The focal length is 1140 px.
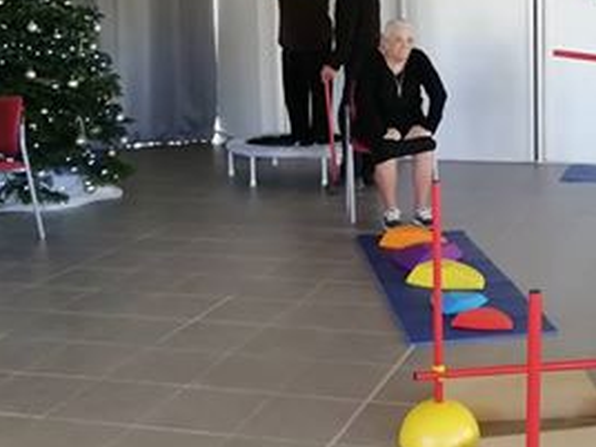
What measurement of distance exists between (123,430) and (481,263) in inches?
87.4

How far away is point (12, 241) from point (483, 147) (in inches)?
140

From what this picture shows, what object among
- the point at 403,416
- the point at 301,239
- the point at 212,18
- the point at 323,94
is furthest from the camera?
the point at 212,18

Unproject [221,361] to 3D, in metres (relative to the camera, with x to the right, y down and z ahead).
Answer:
(-0.27, 0.49, 4.21)

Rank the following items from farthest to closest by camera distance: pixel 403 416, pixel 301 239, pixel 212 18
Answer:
pixel 212 18
pixel 301 239
pixel 403 416

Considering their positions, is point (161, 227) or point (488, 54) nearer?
point (161, 227)

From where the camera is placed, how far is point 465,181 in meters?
7.53

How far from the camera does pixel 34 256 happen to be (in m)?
5.93

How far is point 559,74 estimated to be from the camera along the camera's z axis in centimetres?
796

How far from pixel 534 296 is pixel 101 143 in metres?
5.16

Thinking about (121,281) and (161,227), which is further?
(161,227)

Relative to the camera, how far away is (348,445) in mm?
3407

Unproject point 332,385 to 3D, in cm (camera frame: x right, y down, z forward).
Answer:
(12, 54, 389)

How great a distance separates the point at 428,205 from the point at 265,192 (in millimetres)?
1443

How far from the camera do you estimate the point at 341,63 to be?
711cm

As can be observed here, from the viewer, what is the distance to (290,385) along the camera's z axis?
12.9 ft

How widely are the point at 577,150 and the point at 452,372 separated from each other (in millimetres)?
4997

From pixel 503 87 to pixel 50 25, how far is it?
324 cm

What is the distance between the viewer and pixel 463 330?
4.34 metres

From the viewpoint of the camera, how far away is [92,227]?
6553 mm

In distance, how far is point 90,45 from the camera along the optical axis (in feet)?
22.9

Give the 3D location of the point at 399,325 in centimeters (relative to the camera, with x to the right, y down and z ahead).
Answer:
(40, 40, 446)

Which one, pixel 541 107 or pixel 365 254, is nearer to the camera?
pixel 365 254
